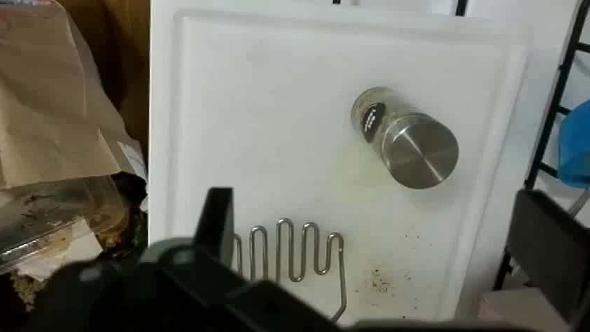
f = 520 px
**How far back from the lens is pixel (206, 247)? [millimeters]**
120

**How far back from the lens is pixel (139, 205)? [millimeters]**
687

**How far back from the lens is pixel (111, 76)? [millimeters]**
1121

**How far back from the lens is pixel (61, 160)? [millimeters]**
534

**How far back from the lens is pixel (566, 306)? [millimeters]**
134

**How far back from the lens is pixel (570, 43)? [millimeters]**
462

